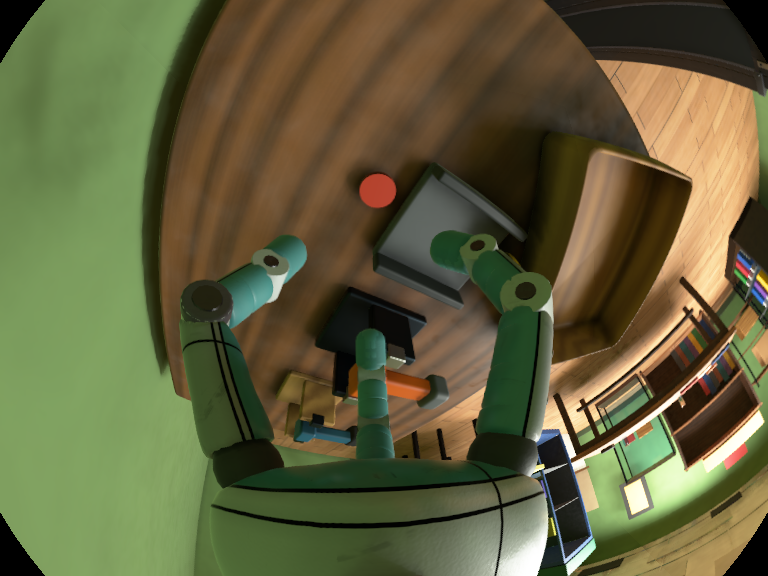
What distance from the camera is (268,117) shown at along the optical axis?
181 millimetres

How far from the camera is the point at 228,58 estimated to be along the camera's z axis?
0.139 m

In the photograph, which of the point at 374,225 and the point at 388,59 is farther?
the point at 374,225

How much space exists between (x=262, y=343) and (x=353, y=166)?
279 millimetres

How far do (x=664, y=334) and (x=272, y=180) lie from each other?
4.441 m

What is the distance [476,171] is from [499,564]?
0.262 metres

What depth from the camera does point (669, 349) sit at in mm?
2382

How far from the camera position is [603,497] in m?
3.187

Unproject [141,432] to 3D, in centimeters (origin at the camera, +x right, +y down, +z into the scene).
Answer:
(-55.7, 33.2, 36.9)

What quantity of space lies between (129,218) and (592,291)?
656mm

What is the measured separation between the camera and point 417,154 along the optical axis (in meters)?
0.214

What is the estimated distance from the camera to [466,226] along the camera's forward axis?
247 millimetres

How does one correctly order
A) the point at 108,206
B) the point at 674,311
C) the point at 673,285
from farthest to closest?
the point at 674,311, the point at 673,285, the point at 108,206

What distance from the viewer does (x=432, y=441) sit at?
2.984m

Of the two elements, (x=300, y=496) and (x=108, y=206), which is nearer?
(x=300, y=496)

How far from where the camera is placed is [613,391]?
9.875 ft

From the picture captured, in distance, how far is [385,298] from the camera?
0.317 metres

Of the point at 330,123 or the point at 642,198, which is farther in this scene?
the point at 642,198

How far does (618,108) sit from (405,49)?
0.797 ft

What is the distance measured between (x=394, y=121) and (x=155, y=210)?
0.347 meters

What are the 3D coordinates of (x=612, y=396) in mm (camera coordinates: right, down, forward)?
(3748, 1779, 3008)

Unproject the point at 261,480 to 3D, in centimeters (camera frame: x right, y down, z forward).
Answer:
(-2.1, 3.3, 3.4)

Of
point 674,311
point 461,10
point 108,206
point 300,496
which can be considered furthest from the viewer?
point 674,311
